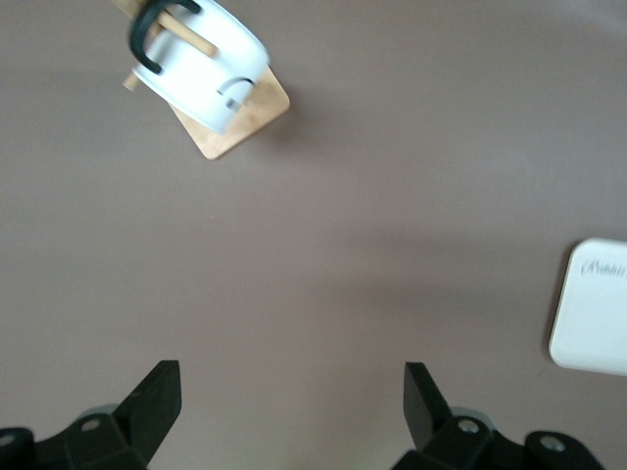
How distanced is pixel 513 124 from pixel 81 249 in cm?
73.6

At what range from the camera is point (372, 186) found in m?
0.62

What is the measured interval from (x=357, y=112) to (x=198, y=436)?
625mm

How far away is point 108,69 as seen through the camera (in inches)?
23.25

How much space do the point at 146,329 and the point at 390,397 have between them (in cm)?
44.0

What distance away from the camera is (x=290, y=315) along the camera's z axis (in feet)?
2.12

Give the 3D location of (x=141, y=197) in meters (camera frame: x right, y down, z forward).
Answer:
(-0.286, -0.069, 0.618)

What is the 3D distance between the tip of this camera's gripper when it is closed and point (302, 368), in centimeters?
52.1

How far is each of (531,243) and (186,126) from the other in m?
0.59

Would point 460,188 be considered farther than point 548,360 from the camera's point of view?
No

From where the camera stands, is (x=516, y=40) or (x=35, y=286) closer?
(x=516, y=40)

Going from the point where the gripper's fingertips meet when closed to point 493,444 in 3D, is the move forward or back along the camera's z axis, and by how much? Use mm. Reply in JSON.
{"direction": "back", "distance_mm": 65}

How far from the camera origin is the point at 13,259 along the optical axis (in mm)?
631

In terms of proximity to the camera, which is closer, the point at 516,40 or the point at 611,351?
the point at 516,40

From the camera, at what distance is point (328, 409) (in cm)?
66.9

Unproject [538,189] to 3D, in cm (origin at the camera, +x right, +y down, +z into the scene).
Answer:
(36.3, -8.2, 61.8)

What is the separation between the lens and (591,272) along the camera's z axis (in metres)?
0.63

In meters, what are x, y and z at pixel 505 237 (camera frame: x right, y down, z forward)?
(0.313, -0.003, 0.629)

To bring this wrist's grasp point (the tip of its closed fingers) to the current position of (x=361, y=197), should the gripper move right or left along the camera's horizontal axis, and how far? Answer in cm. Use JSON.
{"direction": "right", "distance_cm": 8.2}

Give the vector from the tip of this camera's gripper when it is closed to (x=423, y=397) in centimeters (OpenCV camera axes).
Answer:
(4.5, -1.2, -4.3)

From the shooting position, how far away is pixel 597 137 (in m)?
0.61

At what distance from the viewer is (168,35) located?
1.005 feet

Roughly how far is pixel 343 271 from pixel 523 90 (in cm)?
40.7

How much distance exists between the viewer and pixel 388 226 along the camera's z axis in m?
0.63

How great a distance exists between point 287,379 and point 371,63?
1.780ft
